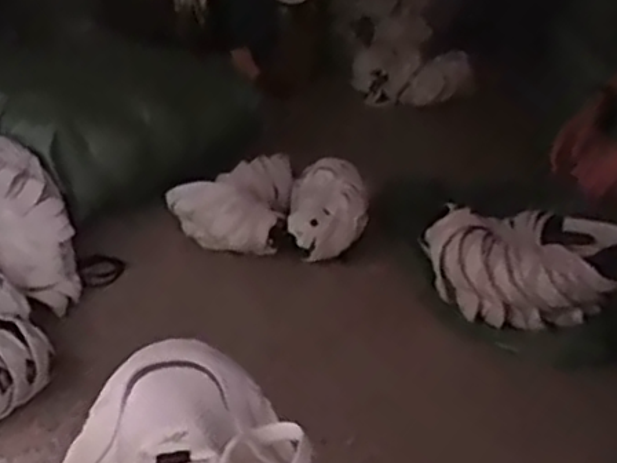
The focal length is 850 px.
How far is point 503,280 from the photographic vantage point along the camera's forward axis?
1582 mm

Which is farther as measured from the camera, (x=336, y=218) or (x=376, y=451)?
(x=336, y=218)

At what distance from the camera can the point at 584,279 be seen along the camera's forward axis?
1.603 meters

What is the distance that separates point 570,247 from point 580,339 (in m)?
0.230

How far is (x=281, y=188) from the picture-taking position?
6.339 feet

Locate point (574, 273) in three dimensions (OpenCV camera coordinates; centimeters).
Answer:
(50.0, 7.8, 161.4)

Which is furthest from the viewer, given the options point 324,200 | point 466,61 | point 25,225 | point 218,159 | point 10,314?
point 466,61

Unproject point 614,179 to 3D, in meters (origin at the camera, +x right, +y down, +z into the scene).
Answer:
(0.563, -0.096, 1.579)

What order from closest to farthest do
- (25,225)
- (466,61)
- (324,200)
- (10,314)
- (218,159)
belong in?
(10,314)
(25,225)
(324,200)
(218,159)
(466,61)

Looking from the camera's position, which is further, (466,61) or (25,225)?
(466,61)

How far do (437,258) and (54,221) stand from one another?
75.2cm

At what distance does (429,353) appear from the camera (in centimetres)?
157.1

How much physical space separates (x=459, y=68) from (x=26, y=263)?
1.606 m

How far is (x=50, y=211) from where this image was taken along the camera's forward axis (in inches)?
64.13

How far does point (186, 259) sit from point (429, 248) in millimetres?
499

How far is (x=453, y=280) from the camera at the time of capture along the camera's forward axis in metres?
1.646

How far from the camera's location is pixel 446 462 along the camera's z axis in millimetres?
1476

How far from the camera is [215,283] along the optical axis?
1729 millimetres

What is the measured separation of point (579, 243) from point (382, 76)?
121.8 centimetres

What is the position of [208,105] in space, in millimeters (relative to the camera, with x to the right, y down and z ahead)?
(-248, -313, 2085)

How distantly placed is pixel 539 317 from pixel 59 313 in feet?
2.905

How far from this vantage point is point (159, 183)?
1.969 m
